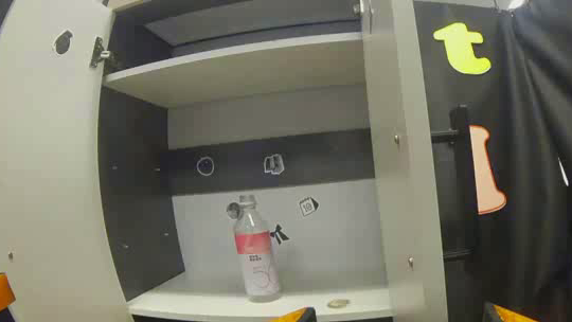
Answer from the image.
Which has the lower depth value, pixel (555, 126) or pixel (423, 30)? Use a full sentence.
Comparing how far pixel (555, 126) and pixel (423, 30) are from the camera, the nearer is pixel (555, 126).

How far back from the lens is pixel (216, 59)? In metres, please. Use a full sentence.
From the lens, pixel (216, 59) is about 0.522 m away.

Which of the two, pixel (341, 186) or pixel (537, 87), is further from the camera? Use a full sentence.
Of the two, pixel (341, 186) and pixel (537, 87), the farther is pixel (537, 87).

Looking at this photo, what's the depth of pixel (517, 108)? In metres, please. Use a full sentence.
Pixel (517, 108) lies at roughly 0.973 m from the camera.

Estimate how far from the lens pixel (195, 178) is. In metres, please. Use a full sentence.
Pixel (195, 178) lies at roughly 0.852 m from the camera.

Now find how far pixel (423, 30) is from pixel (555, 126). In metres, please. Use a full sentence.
distance from pixel (555, 126) to pixel (423, 30) is roughly 0.645 m

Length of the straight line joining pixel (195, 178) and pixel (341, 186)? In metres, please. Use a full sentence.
As the crow flies, pixel (195, 178) to pixel (341, 186) is 0.374 m.

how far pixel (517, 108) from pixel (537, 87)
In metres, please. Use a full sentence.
A string stretched from pixel (517, 108) to pixel (537, 87) would measure 0.136 m.

